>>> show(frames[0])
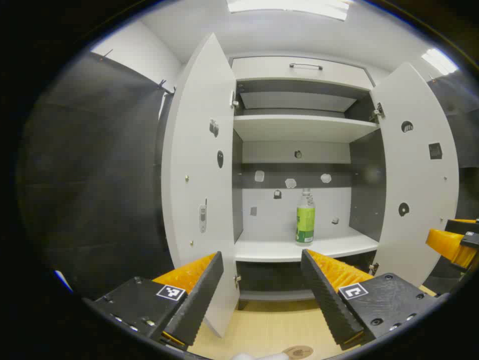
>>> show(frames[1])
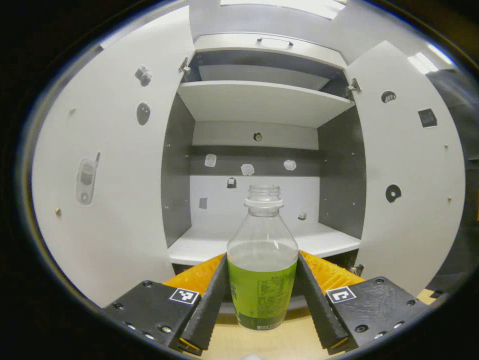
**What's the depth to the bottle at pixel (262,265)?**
Approximately 98 mm.

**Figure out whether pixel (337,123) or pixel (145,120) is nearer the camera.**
Pixel (145,120).

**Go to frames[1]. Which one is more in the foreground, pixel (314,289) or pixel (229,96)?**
Pixel (314,289).

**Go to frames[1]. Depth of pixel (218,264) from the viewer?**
Approximately 119 mm.

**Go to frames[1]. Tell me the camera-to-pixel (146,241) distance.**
Approximately 197 mm.

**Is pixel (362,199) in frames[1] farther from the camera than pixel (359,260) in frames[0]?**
Nope.

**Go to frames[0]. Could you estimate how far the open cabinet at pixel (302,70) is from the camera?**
Approximately 354 mm.

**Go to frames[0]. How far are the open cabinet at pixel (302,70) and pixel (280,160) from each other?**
Approximately 397 mm.

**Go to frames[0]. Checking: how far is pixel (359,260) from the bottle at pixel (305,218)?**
Approximately 321 mm.

